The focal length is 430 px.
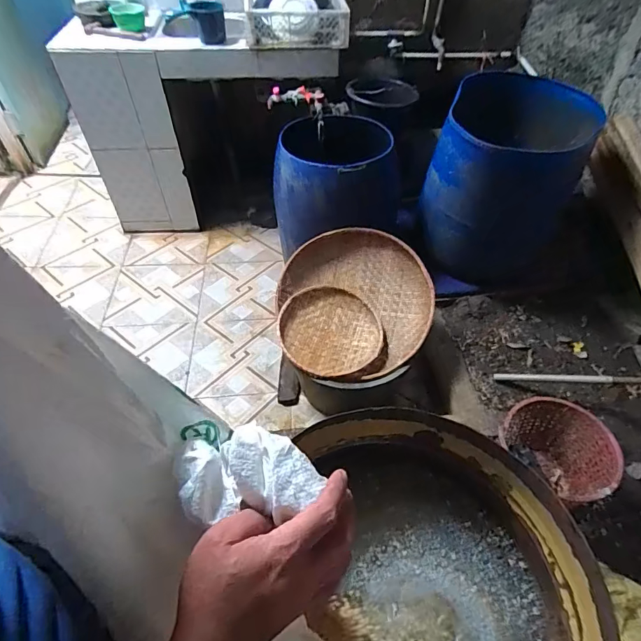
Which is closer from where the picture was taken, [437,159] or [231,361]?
[437,159]

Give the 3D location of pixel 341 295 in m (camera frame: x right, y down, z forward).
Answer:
(0.083, -0.094, 1.601)

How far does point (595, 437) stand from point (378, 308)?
2.576ft

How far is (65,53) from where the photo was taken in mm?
1690

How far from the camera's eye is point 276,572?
1.004 ft

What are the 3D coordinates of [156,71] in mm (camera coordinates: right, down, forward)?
(-647, -992, 1734)

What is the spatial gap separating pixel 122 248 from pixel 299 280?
1206 millimetres

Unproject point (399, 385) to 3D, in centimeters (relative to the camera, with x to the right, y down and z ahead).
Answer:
(31.0, 25.1, 166.7)

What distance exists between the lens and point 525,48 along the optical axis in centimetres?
213.3

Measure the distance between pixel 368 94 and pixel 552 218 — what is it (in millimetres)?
852

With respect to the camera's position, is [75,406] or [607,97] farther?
[607,97]

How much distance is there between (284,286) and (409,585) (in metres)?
1.018

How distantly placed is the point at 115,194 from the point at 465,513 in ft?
6.790

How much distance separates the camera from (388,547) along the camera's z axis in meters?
0.834

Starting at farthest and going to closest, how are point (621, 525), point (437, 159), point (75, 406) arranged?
point (437, 159)
point (621, 525)
point (75, 406)

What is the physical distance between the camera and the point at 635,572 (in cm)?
113.7

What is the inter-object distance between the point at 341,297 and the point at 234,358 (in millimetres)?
552

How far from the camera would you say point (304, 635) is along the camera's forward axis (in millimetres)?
445

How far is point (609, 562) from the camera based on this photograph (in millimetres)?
1182

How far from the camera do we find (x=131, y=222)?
2.274 metres

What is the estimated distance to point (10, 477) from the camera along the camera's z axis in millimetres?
286

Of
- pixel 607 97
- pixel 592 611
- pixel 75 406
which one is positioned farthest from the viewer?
pixel 607 97
